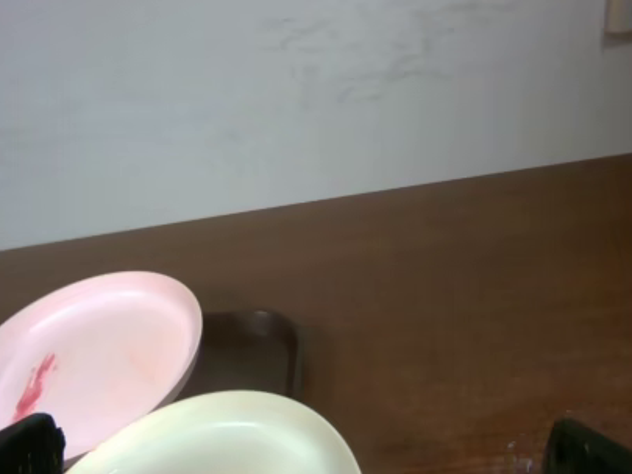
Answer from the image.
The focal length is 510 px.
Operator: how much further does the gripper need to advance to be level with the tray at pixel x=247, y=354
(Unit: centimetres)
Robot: Something like 25.2 centimetres.
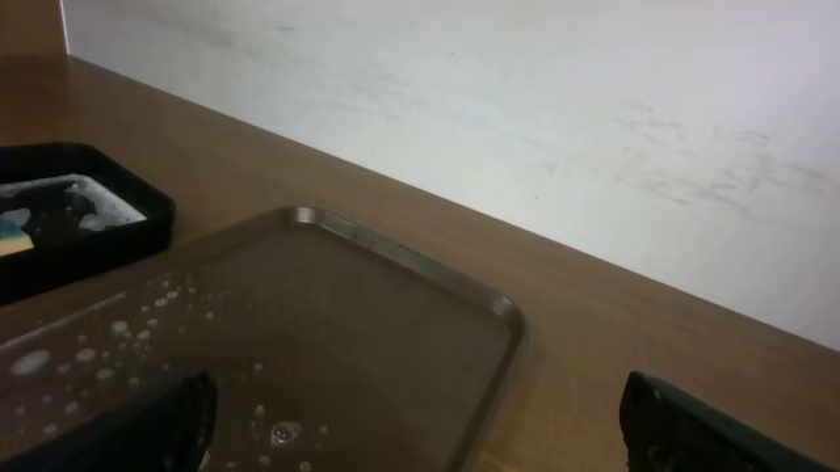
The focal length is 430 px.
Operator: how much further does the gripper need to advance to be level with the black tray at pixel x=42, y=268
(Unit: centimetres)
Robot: Something like 19.8 centimetres.
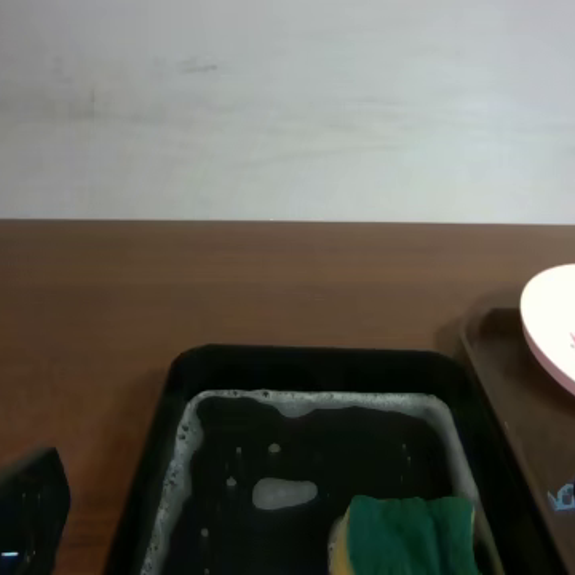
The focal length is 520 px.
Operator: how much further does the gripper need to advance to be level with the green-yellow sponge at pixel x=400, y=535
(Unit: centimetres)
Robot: Something like 9.3 centimetres.
